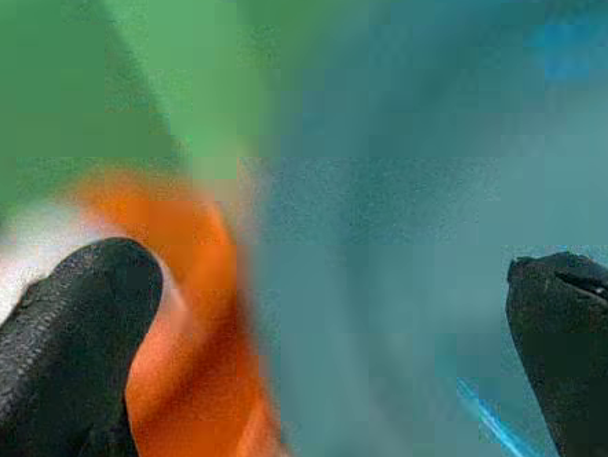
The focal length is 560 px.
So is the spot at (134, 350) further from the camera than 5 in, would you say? No
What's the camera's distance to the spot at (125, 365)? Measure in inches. Approx. 3.5 in
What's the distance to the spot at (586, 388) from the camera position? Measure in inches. Approx. 3.1 in
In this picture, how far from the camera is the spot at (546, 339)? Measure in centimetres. Approx. 9.0 cm
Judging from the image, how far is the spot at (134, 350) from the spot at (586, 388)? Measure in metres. Approx. 0.070 m
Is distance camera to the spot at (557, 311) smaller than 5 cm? No
